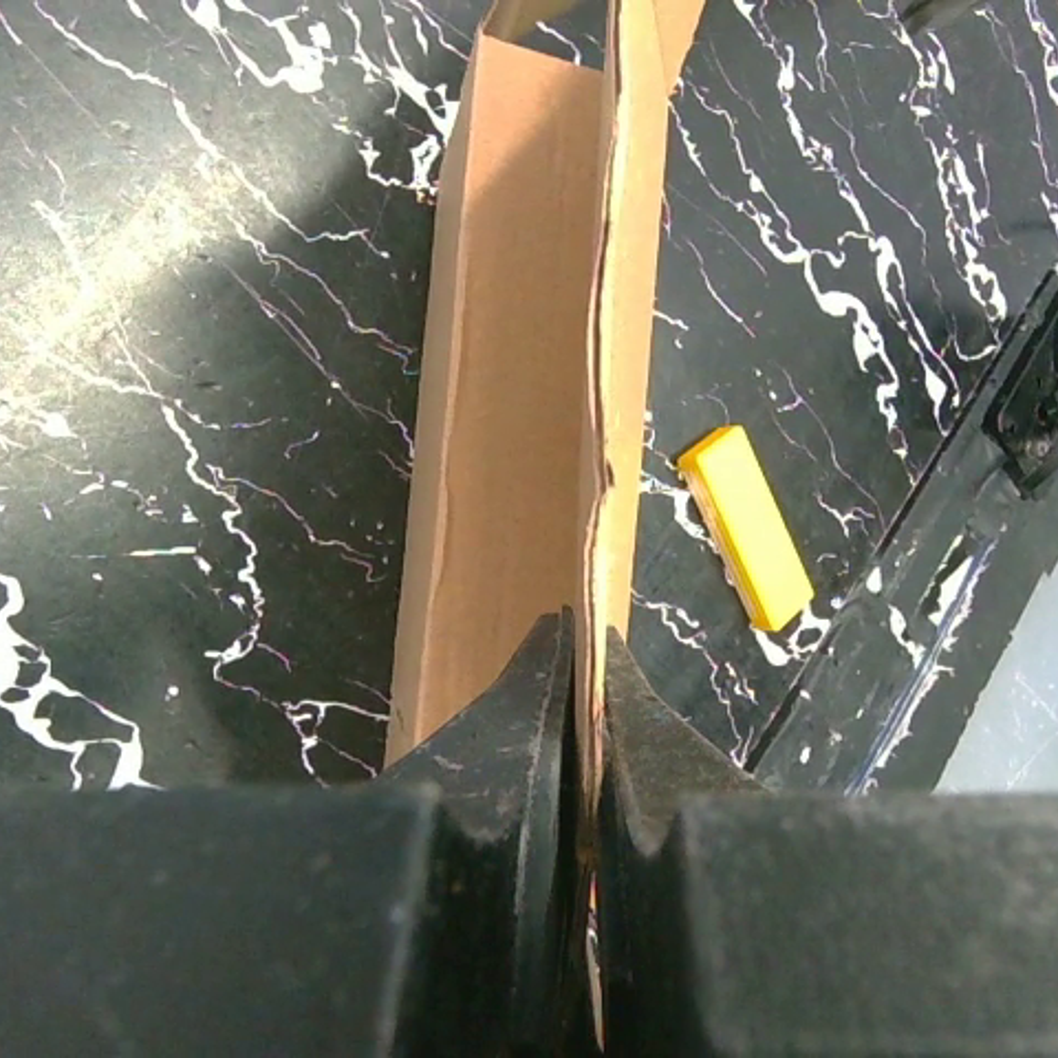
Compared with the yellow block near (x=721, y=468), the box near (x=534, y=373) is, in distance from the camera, closer.
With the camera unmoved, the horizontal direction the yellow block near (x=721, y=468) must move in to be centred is left.
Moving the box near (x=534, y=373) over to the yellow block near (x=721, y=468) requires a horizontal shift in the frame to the right.
